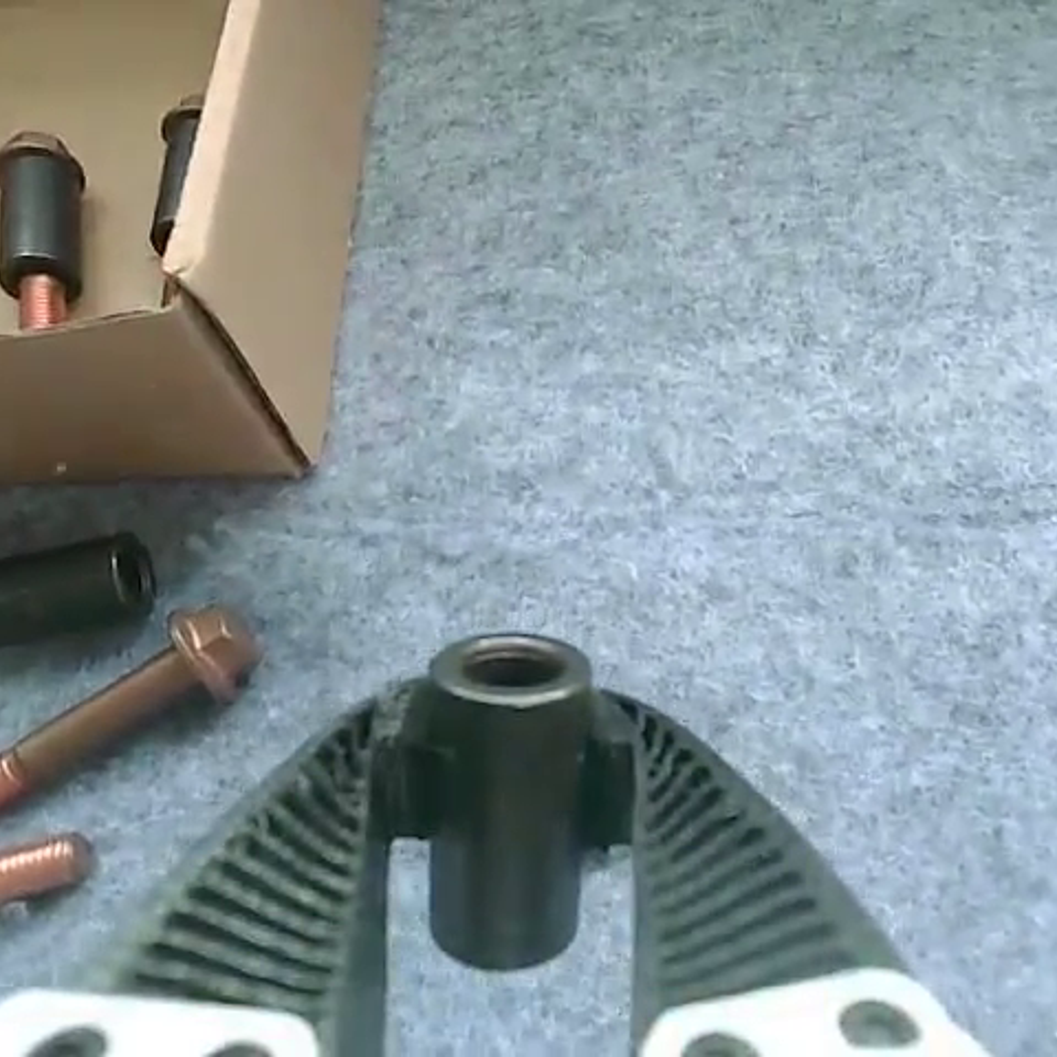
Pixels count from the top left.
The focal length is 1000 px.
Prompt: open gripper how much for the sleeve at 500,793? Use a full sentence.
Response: From the image, the width of the sleeve at 500,793 is estimated at 22 millimetres.

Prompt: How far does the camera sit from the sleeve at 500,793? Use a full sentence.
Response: The sleeve at 500,793 sits 109 millimetres from the camera.

